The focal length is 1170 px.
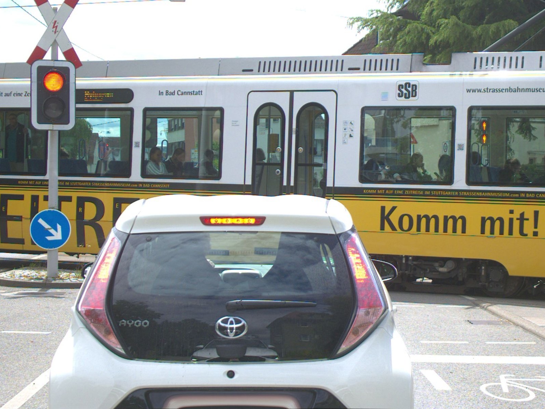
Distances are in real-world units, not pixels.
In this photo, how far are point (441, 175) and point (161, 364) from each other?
13009 millimetres

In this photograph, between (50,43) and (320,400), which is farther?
(50,43)

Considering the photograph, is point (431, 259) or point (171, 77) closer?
point (431, 259)

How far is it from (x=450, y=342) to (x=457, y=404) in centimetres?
377

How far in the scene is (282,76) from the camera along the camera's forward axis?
62.3 ft

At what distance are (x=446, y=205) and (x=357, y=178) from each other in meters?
1.45

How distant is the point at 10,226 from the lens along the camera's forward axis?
20.7m

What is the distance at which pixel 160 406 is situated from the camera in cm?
496

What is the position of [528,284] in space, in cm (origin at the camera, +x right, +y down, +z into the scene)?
(405, 126, 1846)

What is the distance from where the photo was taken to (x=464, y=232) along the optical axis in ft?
56.9

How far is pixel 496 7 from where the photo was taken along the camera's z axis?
1000 inches

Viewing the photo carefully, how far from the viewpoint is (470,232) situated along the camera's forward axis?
17.4 metres

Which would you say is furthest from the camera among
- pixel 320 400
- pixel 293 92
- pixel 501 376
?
pixel 293 92

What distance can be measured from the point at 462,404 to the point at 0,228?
1382 centimetres

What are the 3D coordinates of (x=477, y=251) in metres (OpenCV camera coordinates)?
(3.05, 0.70, 17.36)

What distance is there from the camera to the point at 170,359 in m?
4.94

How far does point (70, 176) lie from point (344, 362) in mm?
15756

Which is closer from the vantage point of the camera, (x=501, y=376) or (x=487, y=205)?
(x=501, y=376)

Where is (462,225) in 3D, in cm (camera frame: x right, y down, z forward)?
(283, 31, 1738)

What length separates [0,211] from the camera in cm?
2077

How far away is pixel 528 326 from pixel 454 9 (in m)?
13.9

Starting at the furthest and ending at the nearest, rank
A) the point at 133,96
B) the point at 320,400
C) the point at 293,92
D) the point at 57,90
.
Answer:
the point at 133,96 → the point at 293,92 → the point at 57,90 → the point at 320,400

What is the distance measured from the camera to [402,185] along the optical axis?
1779cm
